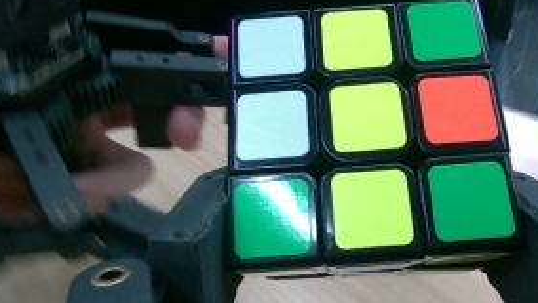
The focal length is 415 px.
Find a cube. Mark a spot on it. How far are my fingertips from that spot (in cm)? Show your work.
Where the fingertips would meet: at (360, 193), depth: about 11.2 cm
Cube: at (368, 126), depth: about 8.7 cm
Ahead = object depth - fingertip depth = 8.7 - 11.2 = -2.5 cm
Right of the fingertips: about 0.0 cm
Down from the fingertips: about -1.6 cm
Total distance = sqrt(ahead^2 + right^2 + down^2) = sqrt((-2.5)^2 + 0.0^2 + (-1.6)^2) = 3.0 cm
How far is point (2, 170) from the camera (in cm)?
15.4
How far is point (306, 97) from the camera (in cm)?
9.0
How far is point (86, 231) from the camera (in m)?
0.128
